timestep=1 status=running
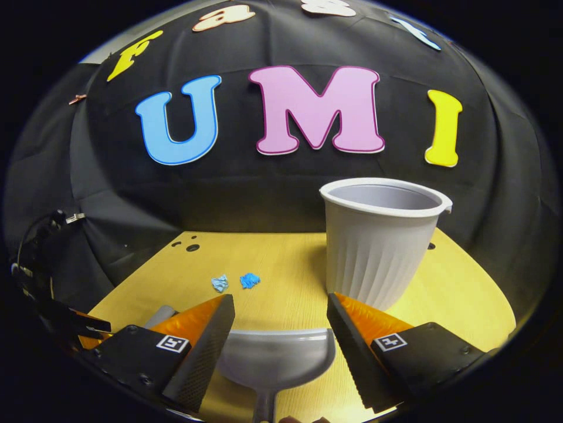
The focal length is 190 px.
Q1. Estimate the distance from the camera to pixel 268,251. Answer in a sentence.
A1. In this image, the depth of pixel 268,251 is roughly 554 millimetres.

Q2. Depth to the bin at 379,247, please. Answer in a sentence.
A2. The range from the camera to the bin at 379,247 is 222 millimetres.

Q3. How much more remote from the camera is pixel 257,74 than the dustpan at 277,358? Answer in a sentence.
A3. With the dustpan at 277,358 set to zero depth, pixel 257,74 sits at 180 millimetres.

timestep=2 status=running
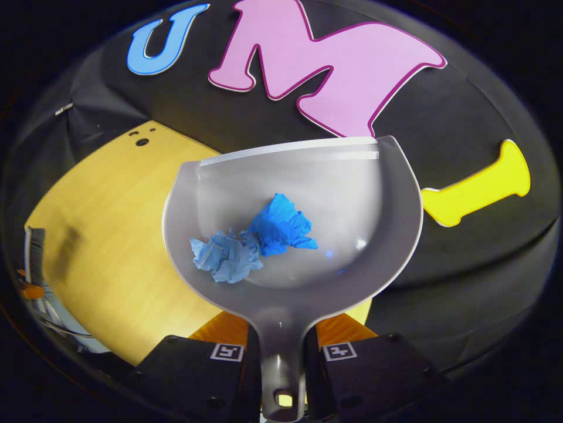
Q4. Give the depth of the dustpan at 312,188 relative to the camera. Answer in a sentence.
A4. The distance between the lens and the dustpan at 312,188 is 155 millimetres.

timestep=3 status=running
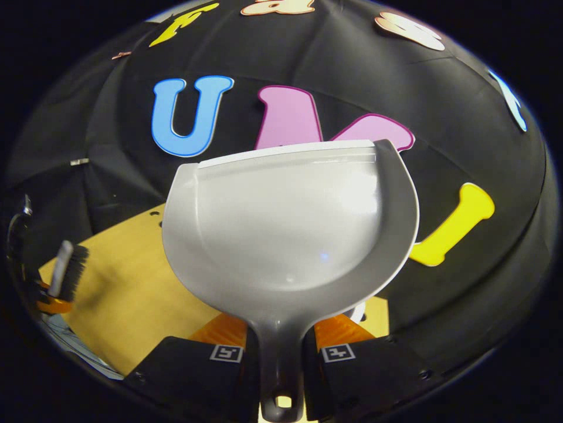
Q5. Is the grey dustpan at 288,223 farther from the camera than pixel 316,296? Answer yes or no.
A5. yes

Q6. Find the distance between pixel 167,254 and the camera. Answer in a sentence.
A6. From the lens, pixel 167,254 is about 116 millimetres away.

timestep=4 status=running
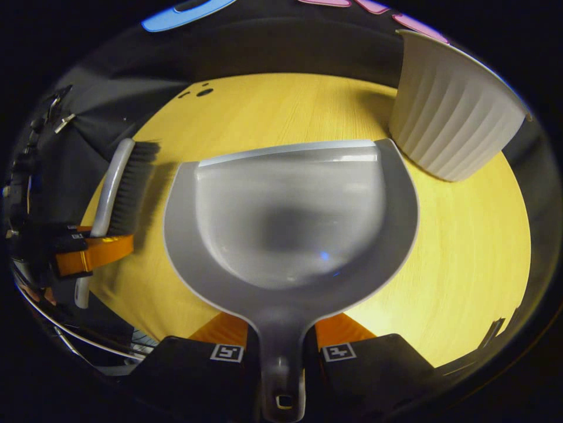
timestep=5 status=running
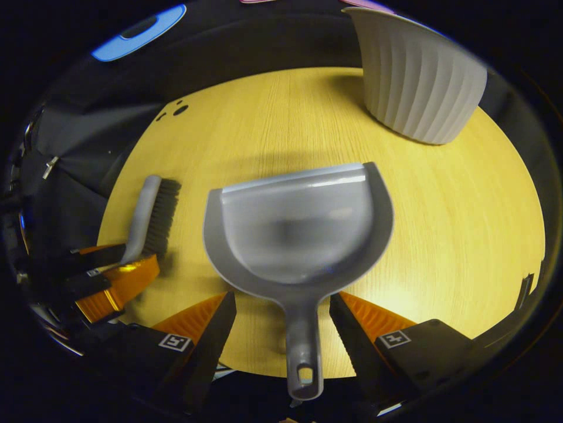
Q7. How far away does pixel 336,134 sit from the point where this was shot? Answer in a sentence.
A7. Pixel 336,134 lies at roughly 255 millimetres from the camera.

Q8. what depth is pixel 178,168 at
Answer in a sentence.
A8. The distance from the camera to pixel 178,168 is 302 millimetres.

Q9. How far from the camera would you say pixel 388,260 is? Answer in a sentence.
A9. Judging by eye, pixel 388,260 is 169 millimetres from the camera.

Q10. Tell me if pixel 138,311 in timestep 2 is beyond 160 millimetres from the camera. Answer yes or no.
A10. yes

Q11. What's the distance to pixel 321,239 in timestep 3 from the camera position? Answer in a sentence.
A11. Pixel 321,239 in timestep 3 is at a depth of 143 millimetres.

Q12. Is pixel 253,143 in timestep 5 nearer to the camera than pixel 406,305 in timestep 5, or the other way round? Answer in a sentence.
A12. Looking at pixel 406,305 in timestep 5 and pixel 253,143 in timestep 5, the camera sits closer to pixel 406,305 in timestep 5.

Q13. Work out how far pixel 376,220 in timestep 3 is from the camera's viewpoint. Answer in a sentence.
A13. Measured from the camera, pixel 376,220 in timestep 3 is 139 millimetres away.

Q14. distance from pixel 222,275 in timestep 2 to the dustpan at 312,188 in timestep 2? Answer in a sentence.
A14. The Euclidean distance from pixel 222,275 in timestep 2 to the dustpan at 312,188 in timestep 2 measures 109 millimetres.

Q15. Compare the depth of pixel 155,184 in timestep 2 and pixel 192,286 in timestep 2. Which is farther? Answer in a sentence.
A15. When pixel 155,184 in timestep 2 and pixel 192,286 in timestep 2 are compared by camera distance, the farther is pixel 155,184 in timestep 2.

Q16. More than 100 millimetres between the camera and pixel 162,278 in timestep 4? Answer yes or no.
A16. yes

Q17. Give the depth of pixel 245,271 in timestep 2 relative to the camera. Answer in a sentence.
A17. Pixel 245,271 in timestep 2 has a depth from the camera of 142 millimetres.

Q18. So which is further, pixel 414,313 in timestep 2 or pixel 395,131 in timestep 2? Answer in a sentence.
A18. Depth comparison of pixel 414,313 in timestep 2 and pixel 395,131 in timestep 2: the farther is pixel 414,313 in timestep 2.

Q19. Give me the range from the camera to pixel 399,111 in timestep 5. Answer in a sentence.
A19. The camera sees pixel 399,111 in timestep 5 at a depth of 190 millimetres.

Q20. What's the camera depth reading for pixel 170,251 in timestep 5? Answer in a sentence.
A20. The range from the camera to pixel 170,251 in timestep 5 is 232 millimetres.

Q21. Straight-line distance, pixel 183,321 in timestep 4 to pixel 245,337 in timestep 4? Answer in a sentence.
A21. The distance of pixel 183,321 in timestep 4 from pixel 245,337 in timestep 4 is about 154 millimetres.

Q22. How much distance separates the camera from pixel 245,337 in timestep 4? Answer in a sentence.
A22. Pixel 245,337 in timestep 4 has a depth from the camera of 77 millimetres.

